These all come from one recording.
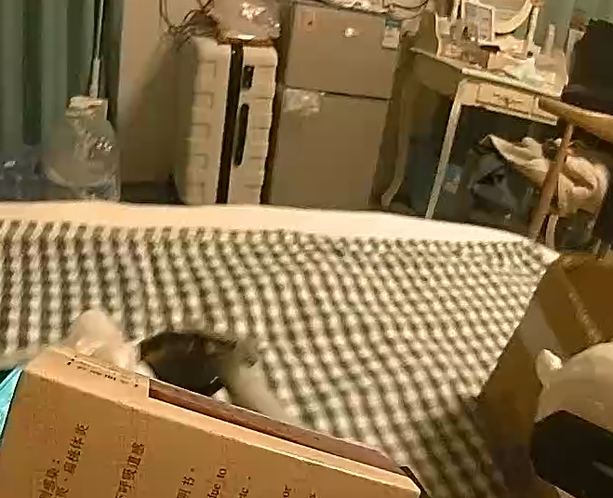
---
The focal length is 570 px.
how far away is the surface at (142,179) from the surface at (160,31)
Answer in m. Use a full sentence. distance from the surface at (160,31) to the surface at (142,179) is roughly 0.59 meters
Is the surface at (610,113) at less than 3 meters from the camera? yes
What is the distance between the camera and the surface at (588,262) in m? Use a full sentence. The distance from the camera to the surface at (588,262) is 0.44 meters.
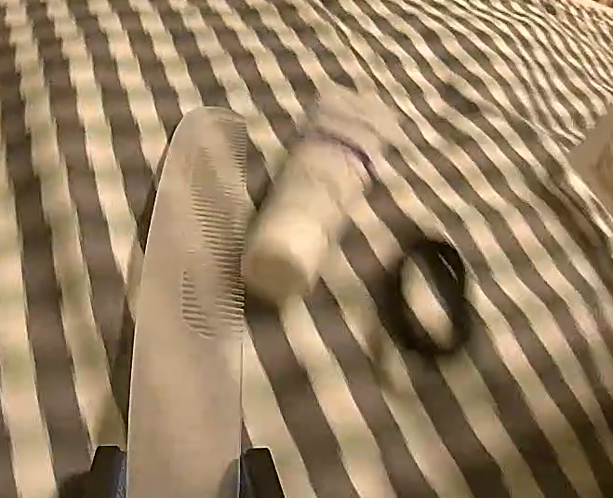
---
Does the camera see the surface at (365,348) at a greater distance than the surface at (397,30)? no
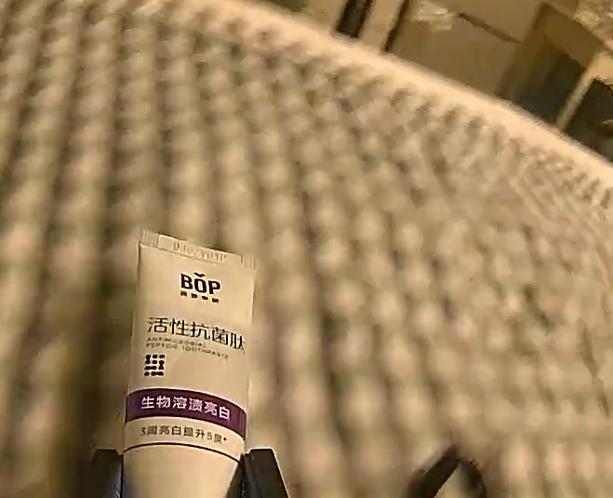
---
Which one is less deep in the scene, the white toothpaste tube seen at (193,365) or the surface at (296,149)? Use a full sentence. For the white toothpaste tube seen at (193,365) versus the surface at (296,149), closer to the camera is the white toothpaste tube seen at (193,365).
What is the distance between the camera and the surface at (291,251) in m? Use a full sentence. The image puts the surface at (291,251) at a depth of 0.20 meters.
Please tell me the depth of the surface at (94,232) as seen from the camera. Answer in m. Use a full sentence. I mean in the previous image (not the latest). From where the picture was taken, the surface at (94,232) is about 0.15 meters away.
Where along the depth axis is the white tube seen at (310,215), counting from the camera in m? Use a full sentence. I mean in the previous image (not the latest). Looking through the camera, the white tube seen at (310,215) is about 0.16 meters away.
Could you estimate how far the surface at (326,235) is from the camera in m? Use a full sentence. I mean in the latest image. The z-distance from the camera to the surface at (326,235) is 0.22 meters.
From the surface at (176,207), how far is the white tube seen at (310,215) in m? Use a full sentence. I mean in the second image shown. Going straight from the surface at (176,207) to the white tube seen at (310,215) covers 0.04 meters.
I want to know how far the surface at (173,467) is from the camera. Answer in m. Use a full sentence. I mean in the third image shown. The z-distance from the camera to the surface at (173,467) is 0.11 meters.
